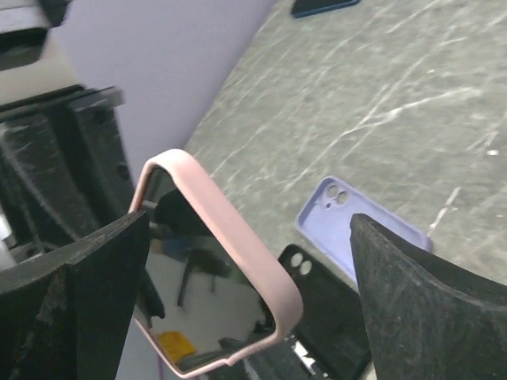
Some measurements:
end effector lateral offset to the phone seen at (x=203, y=303): left: 2 cm
